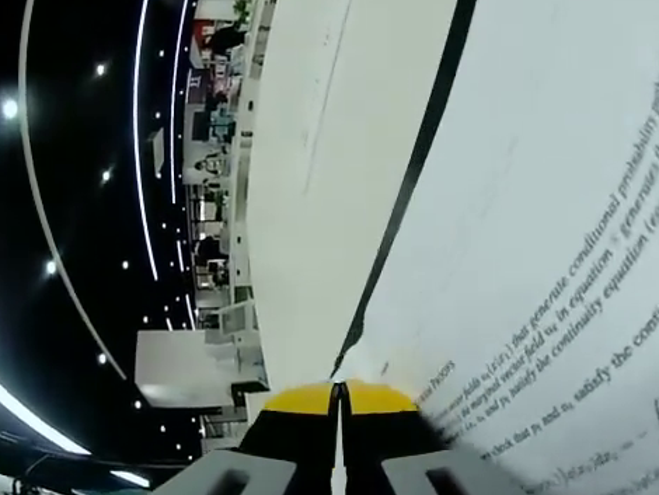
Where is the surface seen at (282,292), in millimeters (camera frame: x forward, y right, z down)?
(336, -54, 52)

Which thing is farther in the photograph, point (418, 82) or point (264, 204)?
point (264, 204)

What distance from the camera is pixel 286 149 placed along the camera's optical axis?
307 millimetres

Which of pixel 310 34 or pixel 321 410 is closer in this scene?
pixel 321 410

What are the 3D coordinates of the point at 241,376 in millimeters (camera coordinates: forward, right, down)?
(3795, -1249, 1824)

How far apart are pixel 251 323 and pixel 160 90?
16.748ft

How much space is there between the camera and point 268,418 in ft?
0.247

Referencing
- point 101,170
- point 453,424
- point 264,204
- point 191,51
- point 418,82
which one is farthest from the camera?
point 191,51

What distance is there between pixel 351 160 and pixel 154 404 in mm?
5113

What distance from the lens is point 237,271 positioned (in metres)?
2.698

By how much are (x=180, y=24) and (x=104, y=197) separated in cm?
402.7

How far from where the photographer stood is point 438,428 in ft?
0.227

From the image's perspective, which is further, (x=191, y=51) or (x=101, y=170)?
(x=191, y=51)

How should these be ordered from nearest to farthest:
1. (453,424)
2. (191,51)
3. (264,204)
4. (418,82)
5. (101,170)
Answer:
(453,424) → (418,82) → (264,204) → (101,170) → (191,51)

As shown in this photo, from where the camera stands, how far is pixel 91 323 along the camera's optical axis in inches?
106.39

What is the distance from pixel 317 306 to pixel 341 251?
61mm

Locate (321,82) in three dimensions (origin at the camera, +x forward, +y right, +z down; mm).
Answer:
(194, -6, -122)

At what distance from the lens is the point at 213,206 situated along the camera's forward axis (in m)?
5.521

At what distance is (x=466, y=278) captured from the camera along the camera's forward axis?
65mm

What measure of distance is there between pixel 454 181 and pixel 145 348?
5.042 m

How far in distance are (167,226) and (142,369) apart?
9.018 feet

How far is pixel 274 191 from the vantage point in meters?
0.381

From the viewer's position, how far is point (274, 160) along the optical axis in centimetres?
38.5
